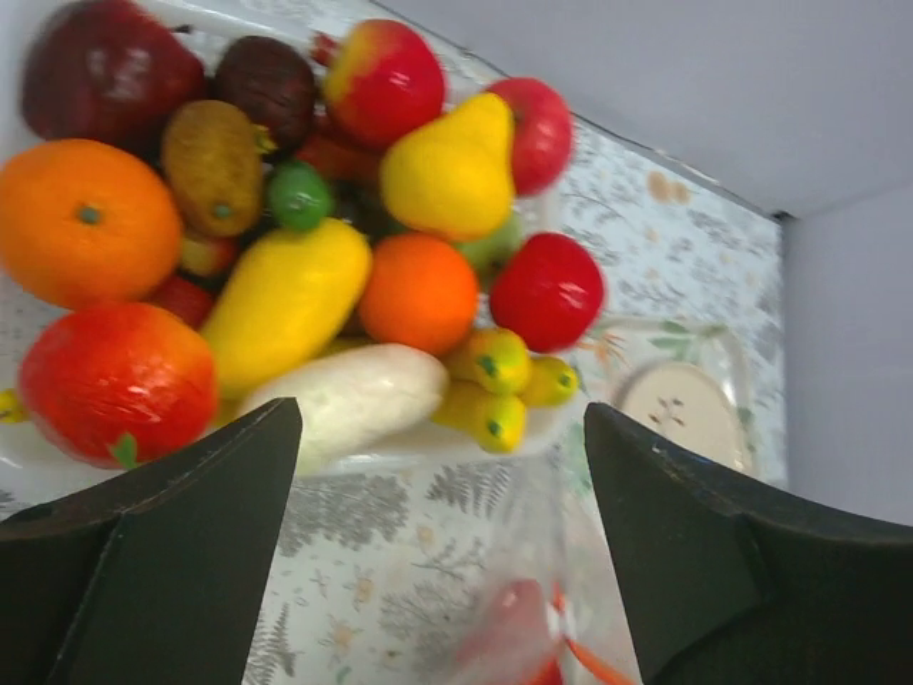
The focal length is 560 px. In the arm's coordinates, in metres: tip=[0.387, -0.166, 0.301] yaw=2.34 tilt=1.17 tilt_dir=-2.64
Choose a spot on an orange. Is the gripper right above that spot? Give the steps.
Orange: at (90, 220)
Going straight down, the gripper lands at: (225, 446)
Gap right in the image: about -0.090 m
Gap up in the image: about 0.085 m
Image right, in the arm's axes = (cos(yaw), sin(yaw)) = (cos(2.34), sin(2.34)) = (-0.696, 0.718)
Image up, in the arm's axes = (-sin(yaw), cos(yaw)) = (-0.718, -0.696)
Move = gap right * image right + gap up * image up = -0.090 * (-0.696, 0.718) + 0.085 * (-0.718, -0.696) = (0.002, -0.124) m
Goal = tip + move = (0.387, -0.166) + (0.002, -0.124) = (0.389, -0.290) m
Length of the move = sqrt(0.002^2 + (-0.124)^2) = 0.124 m
Lined up (within 0.02 m)? 0.124 >= 0.02, so no
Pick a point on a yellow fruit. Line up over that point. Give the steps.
Yellow fruit: at (445, 174)
Going straight down, the gripper lands at: (225, 446)
Gap right in the image: about 0.064 m
Gap up in the image: about 0.138 m
Image right, in the arm's axes = (cos(yaw), sin(yaw)) = (cos(2.34), sin(2.34)) = (-0.696, 0.718)
Image up, in the arm's axes = (-sin(yaw), cos(yaw)) = (-0.718, -0.696)
Move = gap right * image right + gap up * image up = 0.064 * (-0.696, 0.718) + 0.138 * (-0.718, -0.696) = (-0.144, -0.050) m
Goal = tip + move = (0.387, -0.166) + (-0.144, -0.050) = (0.243, -0.216) m
Length of the move = sqrt((-0.144)^2 + (-0.050)^2) = 0.152 m
Lined up before the move (within 0.02 m)? 0.152 >= 0.02, so no
